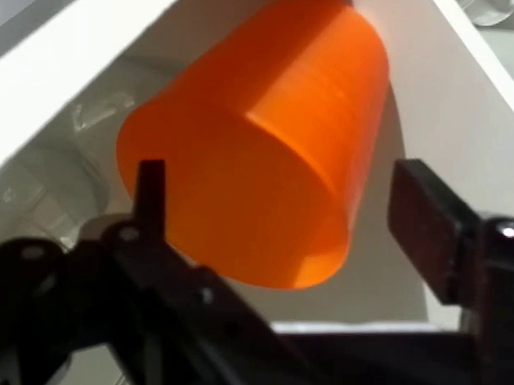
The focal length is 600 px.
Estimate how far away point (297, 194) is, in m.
0.163
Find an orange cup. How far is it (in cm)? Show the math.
Position in the image: (296, 93)
Opposite edges: (204, 53), (351, 233)
Size in pixels = sqrt((351 - 204)**2 + (233 - 53)**2) = 232 px
True size ~ 6.9 cm
Distance = focal length * true size / size in pixels = 600 * 6.9 / 232 = 17.8 cm
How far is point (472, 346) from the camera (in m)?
0.086
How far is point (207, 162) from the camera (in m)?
0.174
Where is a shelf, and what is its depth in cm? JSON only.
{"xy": [459, 110], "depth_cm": 22.0}
